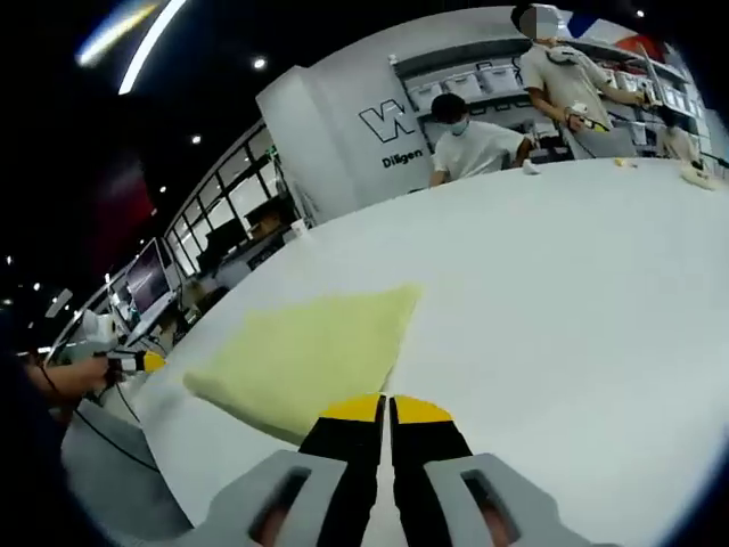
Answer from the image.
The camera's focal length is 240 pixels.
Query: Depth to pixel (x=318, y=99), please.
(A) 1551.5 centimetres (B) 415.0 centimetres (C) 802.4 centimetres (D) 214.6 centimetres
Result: (D)
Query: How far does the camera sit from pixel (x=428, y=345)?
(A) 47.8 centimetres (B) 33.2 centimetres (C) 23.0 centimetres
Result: (C)
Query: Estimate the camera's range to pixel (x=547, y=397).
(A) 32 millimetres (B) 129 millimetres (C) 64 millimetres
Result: (B)
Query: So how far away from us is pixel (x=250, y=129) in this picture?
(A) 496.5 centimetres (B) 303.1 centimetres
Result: (B)
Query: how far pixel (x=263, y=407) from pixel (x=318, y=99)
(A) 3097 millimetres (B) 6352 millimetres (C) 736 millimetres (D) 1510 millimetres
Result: (A)
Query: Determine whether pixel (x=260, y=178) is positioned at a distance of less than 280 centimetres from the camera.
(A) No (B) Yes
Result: (A)
